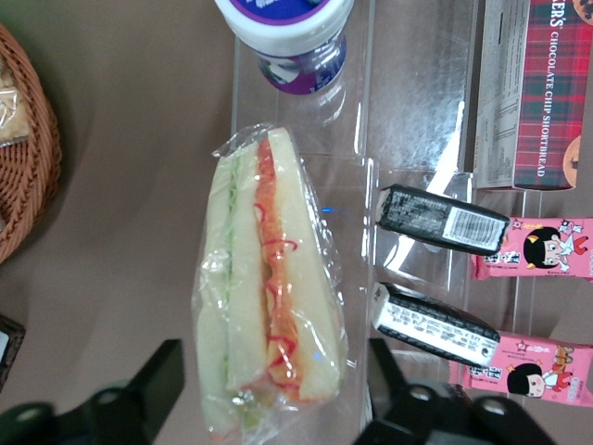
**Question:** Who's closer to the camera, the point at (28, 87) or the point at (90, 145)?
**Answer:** point at (28, 87)

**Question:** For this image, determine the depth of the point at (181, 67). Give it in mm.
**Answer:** 361

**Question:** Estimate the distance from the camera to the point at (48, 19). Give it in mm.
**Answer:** 367

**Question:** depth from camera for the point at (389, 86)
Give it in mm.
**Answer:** 334

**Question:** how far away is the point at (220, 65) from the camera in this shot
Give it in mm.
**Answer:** 357

